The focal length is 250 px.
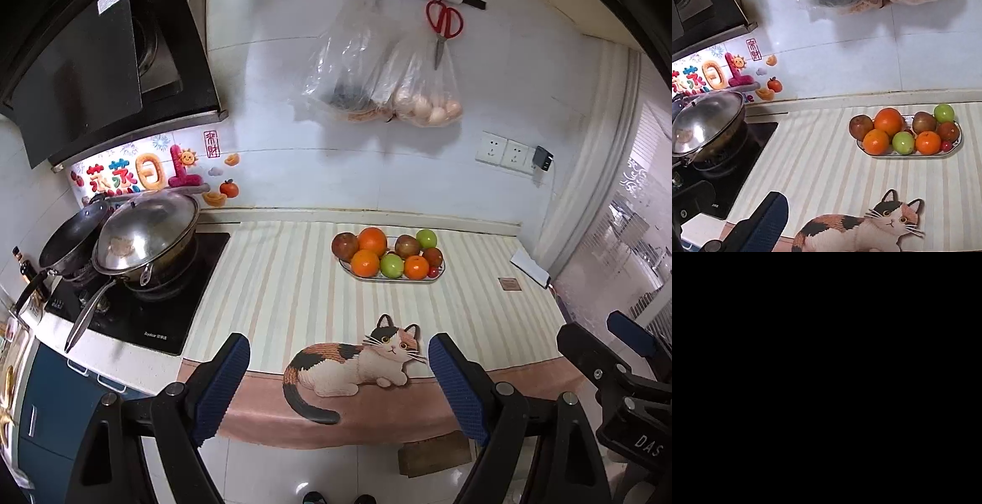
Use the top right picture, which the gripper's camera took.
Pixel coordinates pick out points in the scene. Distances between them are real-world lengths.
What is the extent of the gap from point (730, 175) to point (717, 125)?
167 mm

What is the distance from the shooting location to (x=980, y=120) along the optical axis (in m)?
0.599

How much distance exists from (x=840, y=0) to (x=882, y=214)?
0.482m

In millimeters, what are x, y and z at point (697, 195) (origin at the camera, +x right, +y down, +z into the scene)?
(-94, 47, 152)

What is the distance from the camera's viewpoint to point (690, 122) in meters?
0.672

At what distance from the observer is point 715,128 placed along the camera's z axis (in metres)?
0.666

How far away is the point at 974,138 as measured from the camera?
1.841 feet

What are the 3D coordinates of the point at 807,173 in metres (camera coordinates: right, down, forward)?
(-0.053, 0.125, 0.655)

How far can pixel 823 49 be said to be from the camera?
728 mm

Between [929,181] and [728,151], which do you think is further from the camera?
[728,151]

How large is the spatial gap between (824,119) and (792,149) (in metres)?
0.153

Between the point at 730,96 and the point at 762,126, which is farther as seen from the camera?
the point at 762,126

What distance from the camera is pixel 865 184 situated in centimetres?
57.0

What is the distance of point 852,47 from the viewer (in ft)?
2.280

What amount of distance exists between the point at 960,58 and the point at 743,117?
68.4cm

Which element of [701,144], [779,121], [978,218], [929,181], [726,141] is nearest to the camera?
[978,218]

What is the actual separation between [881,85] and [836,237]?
0.478 metres

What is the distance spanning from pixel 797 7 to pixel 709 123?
42.0 centimetres

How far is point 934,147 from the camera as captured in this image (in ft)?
1.734

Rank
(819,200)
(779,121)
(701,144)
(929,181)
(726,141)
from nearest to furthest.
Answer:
(929,181), (819,200), (701,144), (726,141), (779,121)

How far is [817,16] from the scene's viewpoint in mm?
661

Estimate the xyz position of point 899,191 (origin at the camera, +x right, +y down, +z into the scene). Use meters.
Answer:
(0.159, 0.149, 0.519)

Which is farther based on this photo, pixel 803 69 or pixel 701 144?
pixel 803 69
